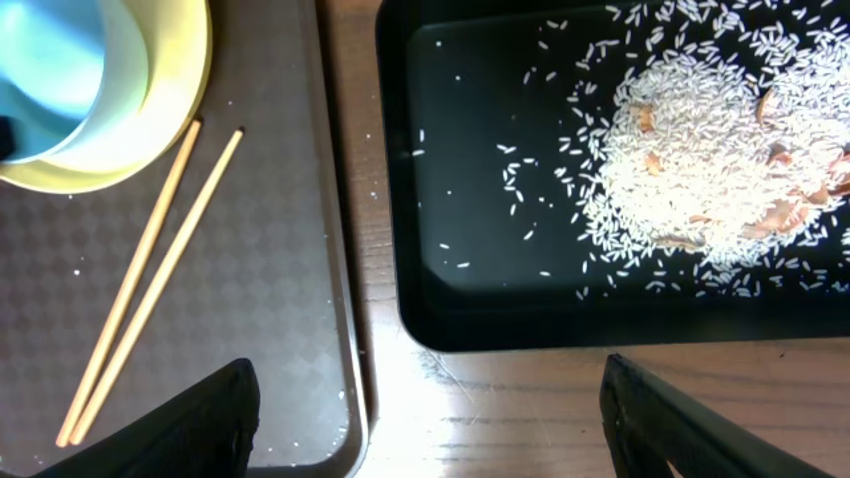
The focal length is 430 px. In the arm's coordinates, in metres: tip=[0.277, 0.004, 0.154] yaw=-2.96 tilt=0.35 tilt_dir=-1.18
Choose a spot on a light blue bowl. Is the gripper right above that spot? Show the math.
Light blue bowl: pixel (51, 28)
Where the gripper would land: (443, 271)
Error right in the image ≈ -0.236 m
Error up in the image ≈ 0.145 m
Image right, in the arm's axes = (cos(yaw), sin(yaw)) = (cos(-2.96), sin(-2.96)) = (-0.984, -0.181)
Image up, in the arm's axes = (-sin(yaw), cos(yaw)) = (0.181, -0.984)
Move = error right × image right + error up × image up = -0.236 × (-0.984, -0.181) + 0.145 × (0.181, -0.984) = (0.258, -0.100) m
Target = tip + move = (0.277, 0.004) + (0.258, -0.100) = (0.535, -0.096) m
Distance to move = √(0.258² + (-0.100)²) = 0.277 m
Lined up (within 0.02 m)? 0.277 ≥ 0.02, so no
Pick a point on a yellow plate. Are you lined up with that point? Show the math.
Yellow plate: pixel (173, 20)
Where the gripper would land: (443, 271)
Error right in the image ≈ -0.157 m
Error up in the image ≈ 0.147 m
Image right, in the arm's axes = (cos(yaw), sin(yaw)) = (cos(-2.96), sin(-2.96)) = (-0.984, -0.181)
Image up, in the arm's axes = (-sin(yaw), cos(yaw)) = (0.181, -0.984)
Move = error right × image right + error up × image up = -0.157 × (-0.984, -0.181) + 0.147 × (0.181, -0.984) = (0.181, -0.116) m
Target = tip + move = (0.277, 0.004) + (0.181, -0.116) = (0.458, -0.112) m
Distance to move = √(0.181² + (-0.116)²) = 0.215 m
Lined up (within 0.02 m)? 0.215 ≥ 0.02, so no
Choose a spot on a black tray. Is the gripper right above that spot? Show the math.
Black tray: pixel (488, 306)
Where the gripper would land: (443, 271)
Error right in the image ≈ 0.027 m
Error up in the image ≈ -0.020 m
Image right, in the arm's axes = (cos(yaw), sin(yaw)) = (cos(-2.96), sin(-2.96)) = (-0.984, -0.181)
Image up, in the arm's axes = (-sin(yaw), cos(yaw)) = (0.181, -0.984)
Move = error right × image right + error up × image up = 0.027 × (-0.984, -0.181) + (-0.020) × (0.181, -0.984) = (-0.030, 0.015) m
Target = tip + move = (0.277, 0.004) + (-0.030, 0.015) = (0.247, 0.019) m
Distance to move = √((-0.030)² + 0.015²) = 0.034 m
Lined up (within 0.02 m)? 0.034 ≥ 0.02, so no
